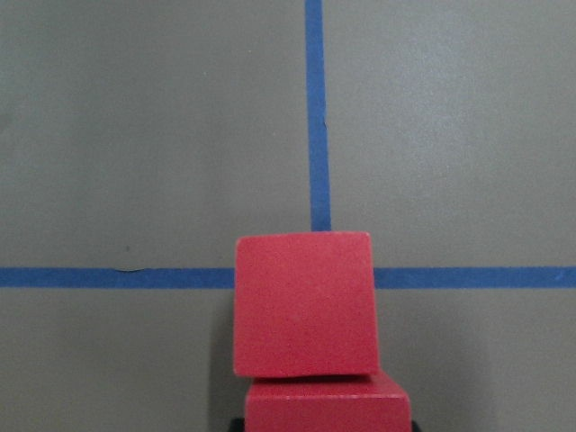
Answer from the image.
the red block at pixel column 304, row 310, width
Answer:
The red block at pixel column 304, row 310: about 0.049 m.
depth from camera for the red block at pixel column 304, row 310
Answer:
Depth: 0.146 m.
